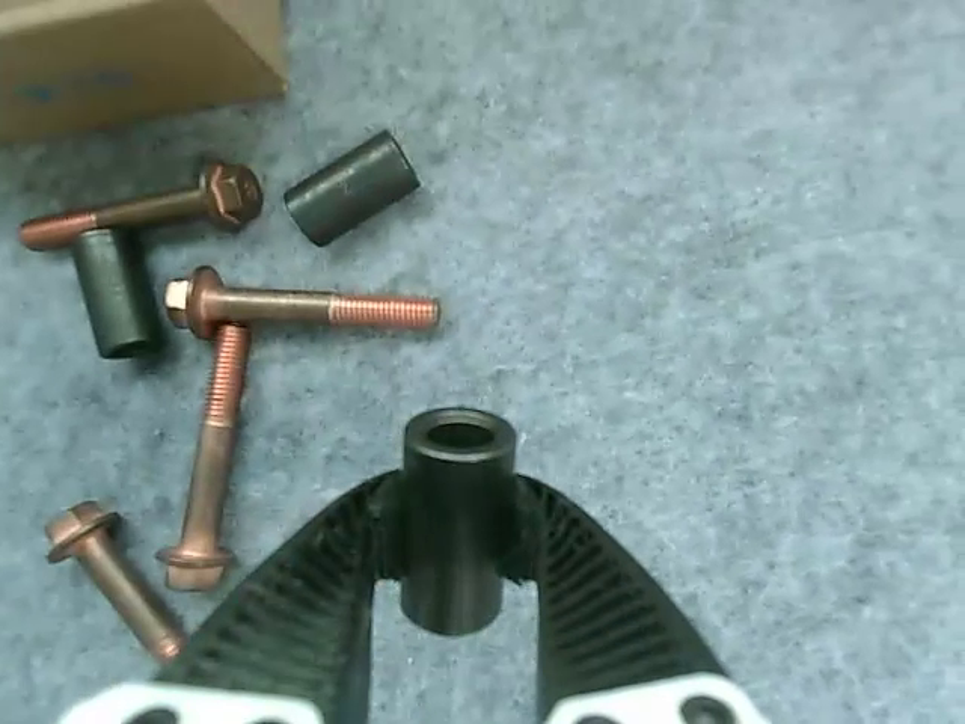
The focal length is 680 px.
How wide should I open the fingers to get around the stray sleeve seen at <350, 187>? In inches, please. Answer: ~0.7 inches
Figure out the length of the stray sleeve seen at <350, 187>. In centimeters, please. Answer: ~3.4 centimeters
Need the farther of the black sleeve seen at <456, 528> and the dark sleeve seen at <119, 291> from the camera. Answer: the dark sleeve
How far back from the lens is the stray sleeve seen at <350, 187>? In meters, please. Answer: ~0.183 meters
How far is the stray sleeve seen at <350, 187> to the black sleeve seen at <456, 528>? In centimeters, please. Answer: ~11.1 centimeters
